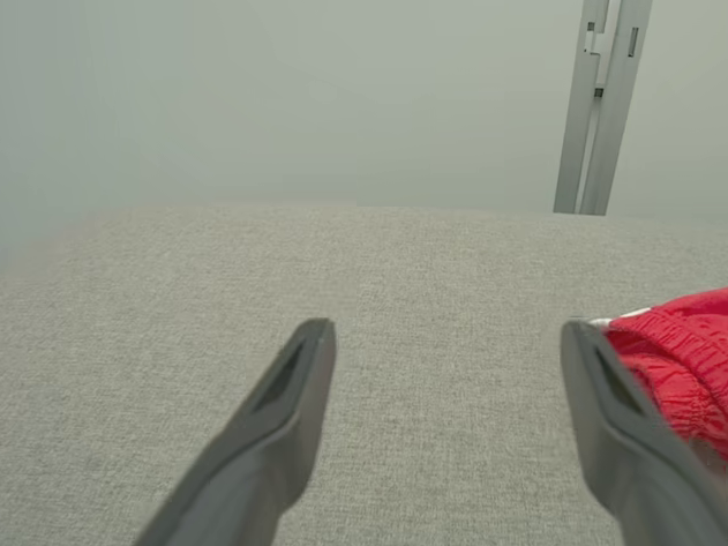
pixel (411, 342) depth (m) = 0.319
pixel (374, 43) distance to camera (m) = 0.756
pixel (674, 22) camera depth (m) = 0.669
